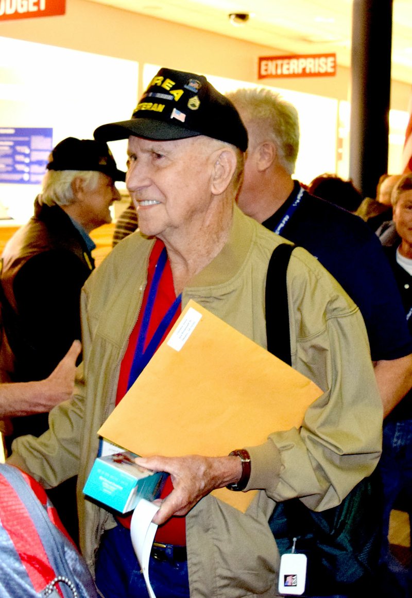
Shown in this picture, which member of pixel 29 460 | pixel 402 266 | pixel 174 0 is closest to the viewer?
pixel 29 460

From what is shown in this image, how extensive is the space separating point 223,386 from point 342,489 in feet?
1.02

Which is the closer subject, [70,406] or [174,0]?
[70,406]

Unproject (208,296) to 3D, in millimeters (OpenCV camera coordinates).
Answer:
(5, -5, 1526)

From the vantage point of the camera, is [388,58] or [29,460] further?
[388,58]

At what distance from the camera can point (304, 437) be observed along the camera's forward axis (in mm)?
1477

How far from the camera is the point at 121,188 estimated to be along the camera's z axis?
9719 mm

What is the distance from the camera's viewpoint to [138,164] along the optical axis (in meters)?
1.61

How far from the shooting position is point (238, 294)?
1532 millimetres

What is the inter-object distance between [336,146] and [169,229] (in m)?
14.4

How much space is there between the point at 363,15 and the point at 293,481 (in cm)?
936

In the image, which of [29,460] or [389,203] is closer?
[29,460]

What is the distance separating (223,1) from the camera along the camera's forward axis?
10047 millimetres

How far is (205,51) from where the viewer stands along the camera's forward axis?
1138cm

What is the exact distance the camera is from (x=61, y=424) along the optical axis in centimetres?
177

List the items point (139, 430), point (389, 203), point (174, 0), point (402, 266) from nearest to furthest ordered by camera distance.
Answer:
point (139, 430)
point (402, 266)
point (389, 203)
point (174, 0)

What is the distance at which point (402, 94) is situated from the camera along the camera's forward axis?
1858cm

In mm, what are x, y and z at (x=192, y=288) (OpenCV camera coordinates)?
(-27, -21, 1524)

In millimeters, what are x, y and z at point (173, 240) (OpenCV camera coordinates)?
(-71, -128, 1614)

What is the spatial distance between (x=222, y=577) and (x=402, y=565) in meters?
2.40

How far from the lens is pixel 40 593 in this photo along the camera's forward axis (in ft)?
2.83

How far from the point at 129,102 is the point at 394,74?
31.5 ft

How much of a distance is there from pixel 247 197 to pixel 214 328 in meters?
1.05
